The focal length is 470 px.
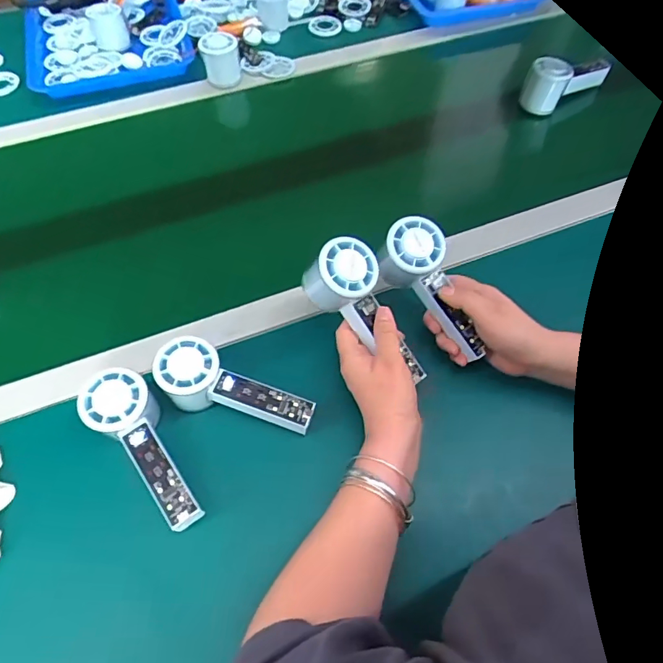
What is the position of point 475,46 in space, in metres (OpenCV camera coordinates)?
(0.278, -0.550, 0.914)

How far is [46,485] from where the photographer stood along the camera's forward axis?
43.1cm

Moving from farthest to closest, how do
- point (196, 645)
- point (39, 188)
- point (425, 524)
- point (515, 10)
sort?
point (515, 10), point (39, 188), point (425, 524), point (196, 645)

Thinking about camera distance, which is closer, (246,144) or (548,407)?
(548,407)

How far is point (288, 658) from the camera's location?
273mm

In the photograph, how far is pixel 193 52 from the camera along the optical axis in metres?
0.758

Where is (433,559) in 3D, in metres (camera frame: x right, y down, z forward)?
(0.093, 0.208, 0.432)

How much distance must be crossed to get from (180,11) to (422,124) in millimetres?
524

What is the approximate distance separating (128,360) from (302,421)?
0.208 metres

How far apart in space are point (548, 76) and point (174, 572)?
0.807m

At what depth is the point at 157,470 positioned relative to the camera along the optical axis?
40.7 centimetres

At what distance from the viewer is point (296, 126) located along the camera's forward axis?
3.080ft

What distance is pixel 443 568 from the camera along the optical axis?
1.385 ft

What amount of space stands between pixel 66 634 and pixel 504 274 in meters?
0.611

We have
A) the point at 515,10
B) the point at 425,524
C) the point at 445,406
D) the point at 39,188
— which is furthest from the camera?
the point at 515,10

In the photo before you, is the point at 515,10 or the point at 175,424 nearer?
the point at 175,424

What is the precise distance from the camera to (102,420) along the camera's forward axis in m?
0.410

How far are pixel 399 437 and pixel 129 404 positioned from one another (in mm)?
239

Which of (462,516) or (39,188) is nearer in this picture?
(462,516)

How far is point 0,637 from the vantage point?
37.4 centimetres

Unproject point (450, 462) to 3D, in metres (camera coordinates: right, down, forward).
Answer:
(0.122, 0.134, 0.485)

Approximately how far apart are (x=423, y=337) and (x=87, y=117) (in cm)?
62.2

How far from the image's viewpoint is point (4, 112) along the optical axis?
740 millimetres
